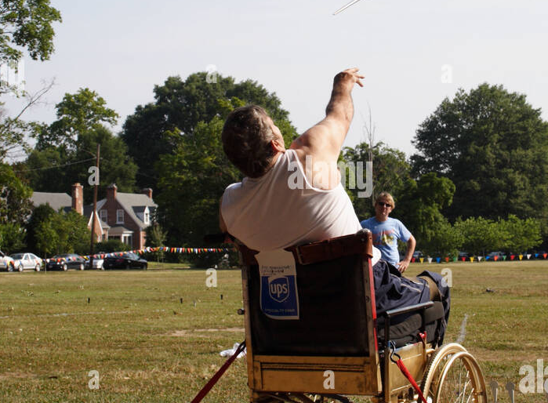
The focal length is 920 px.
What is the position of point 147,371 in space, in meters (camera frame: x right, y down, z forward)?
(-1.30, 1.76, 9.58)

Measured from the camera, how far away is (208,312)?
18652 millimetres

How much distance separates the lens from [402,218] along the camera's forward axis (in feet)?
213

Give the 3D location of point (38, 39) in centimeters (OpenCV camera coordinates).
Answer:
(-1226, -843, 4877)

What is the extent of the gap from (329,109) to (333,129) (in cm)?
19

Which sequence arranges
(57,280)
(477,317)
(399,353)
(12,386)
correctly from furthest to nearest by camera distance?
(57,280), (477,317), (12,386), (399,353)

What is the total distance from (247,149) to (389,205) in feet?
23.8

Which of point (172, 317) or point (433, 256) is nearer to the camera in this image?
point (172, 317)

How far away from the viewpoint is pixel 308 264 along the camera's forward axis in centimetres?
419

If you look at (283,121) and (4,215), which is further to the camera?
(283,121)

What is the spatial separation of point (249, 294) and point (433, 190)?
203ft

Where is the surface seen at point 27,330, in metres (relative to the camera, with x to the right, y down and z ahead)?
(-3.90, 2.05, 14.78)

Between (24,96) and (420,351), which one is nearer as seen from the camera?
(420,351)

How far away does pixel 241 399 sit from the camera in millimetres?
7932

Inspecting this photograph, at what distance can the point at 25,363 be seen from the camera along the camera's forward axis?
10.5 meters

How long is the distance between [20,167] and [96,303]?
4252 centimetres

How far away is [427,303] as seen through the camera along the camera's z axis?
14.7ft

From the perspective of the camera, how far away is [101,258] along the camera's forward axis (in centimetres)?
6532

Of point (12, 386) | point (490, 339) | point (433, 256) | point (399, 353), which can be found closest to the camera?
point (399, 353)

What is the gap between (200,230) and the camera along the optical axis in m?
67.1

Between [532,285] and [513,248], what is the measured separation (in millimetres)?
44719

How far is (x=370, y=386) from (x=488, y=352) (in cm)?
718

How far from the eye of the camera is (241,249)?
4.48 meters
